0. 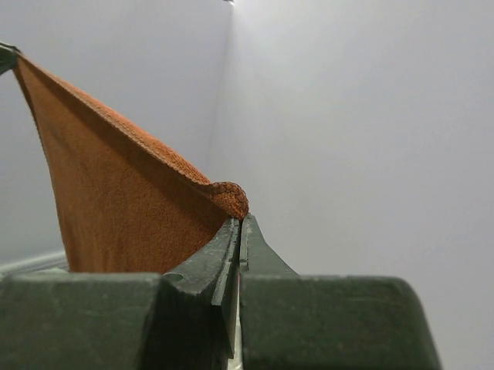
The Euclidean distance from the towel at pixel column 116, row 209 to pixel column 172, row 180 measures 59 millimeters.
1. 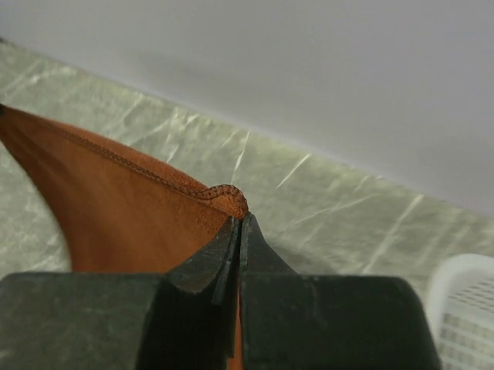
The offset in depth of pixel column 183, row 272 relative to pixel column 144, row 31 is -265 millimeters.
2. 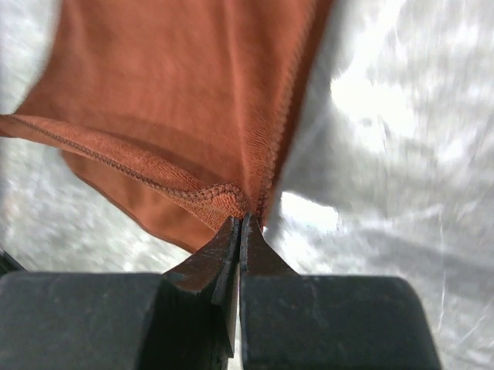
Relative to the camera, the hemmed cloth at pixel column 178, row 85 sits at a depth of 226 millimeters.
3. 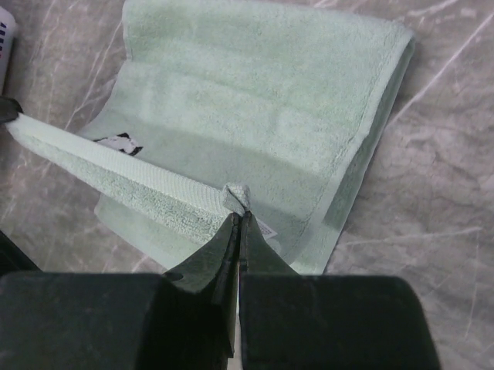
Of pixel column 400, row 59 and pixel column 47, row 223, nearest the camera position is pixel column 400, row 59.
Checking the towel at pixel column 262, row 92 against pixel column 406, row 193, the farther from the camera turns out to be the towel at pixel column 262, row 92.
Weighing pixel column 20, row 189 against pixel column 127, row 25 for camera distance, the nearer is pixel column 127, row 25.
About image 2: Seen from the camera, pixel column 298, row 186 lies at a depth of 202 millimeters.
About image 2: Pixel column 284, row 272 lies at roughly 79 millimeters from the camera.
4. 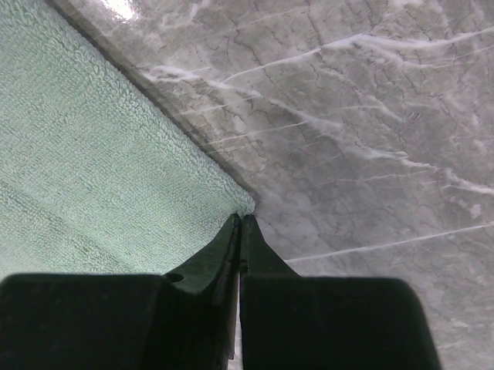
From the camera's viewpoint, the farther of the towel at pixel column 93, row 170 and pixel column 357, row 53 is the towel at pixel column 93, row 170.
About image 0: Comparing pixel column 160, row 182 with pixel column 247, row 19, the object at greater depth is pixel column 247, row 19.
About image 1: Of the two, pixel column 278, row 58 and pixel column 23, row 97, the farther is pixel column 23, row 97.
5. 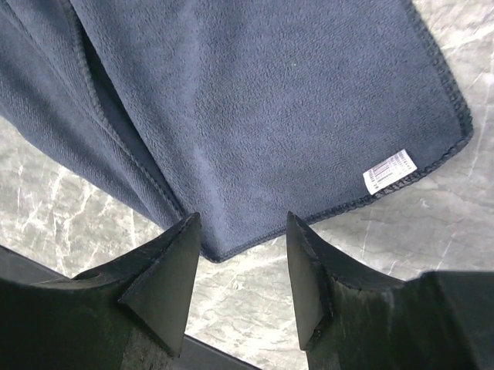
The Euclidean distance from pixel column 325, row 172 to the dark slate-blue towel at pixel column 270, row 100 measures 52 millimeters.
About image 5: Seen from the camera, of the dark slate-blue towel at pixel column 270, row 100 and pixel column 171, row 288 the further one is the dark slate-blue towel at pixel column 270, row 100.
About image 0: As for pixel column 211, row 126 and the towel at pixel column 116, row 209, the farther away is pixel column 211, row 126.
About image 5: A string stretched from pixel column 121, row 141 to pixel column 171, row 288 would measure 127 millimeters.
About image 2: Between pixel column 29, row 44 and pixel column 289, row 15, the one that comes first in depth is pixel column 289, row 15.
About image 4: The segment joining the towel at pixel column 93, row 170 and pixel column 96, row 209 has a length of 22 millimeters.
